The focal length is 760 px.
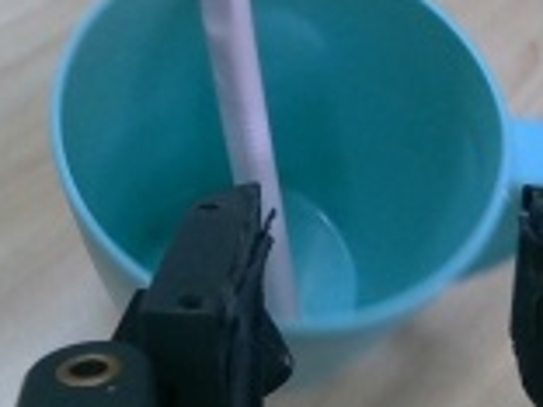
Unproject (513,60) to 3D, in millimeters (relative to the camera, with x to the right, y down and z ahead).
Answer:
(93, -54, 286)

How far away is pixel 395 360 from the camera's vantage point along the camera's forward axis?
228 mm

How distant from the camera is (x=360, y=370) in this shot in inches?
8.89

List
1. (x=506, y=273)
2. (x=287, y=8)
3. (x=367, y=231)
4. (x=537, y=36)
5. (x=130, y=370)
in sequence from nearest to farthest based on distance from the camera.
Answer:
1. (x=130, y=370)
2. (x=287, y=8)
3. (x=367, y=231)
4. (x=506, y=273)
5. (x=537, y=36)

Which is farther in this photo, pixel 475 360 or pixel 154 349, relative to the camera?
pixel 475 360

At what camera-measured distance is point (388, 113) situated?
18.6 cm

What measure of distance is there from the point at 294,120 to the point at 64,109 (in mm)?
75

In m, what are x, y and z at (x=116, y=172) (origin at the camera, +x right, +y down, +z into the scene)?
(-0.038, -0.007, 0.189)

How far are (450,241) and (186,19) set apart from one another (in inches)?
2.97

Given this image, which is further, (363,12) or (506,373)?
(506,373)

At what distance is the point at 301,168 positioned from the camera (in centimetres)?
22.8

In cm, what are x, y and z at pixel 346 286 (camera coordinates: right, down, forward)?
(2.3, 2.6, 23.2)

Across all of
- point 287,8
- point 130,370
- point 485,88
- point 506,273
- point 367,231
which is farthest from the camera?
point 506,273

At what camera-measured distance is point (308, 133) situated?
8.34 inches

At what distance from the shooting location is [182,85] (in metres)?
0.19

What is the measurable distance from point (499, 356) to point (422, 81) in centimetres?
10.5

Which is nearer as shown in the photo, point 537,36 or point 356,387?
point 356,387

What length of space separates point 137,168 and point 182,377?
12.8 centimetres

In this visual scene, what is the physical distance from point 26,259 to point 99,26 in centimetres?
9.9

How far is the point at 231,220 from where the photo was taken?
0.318 ft

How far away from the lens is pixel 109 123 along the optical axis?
17.5 cm

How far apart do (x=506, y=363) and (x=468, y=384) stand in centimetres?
1.5

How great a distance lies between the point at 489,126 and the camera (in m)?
0.15
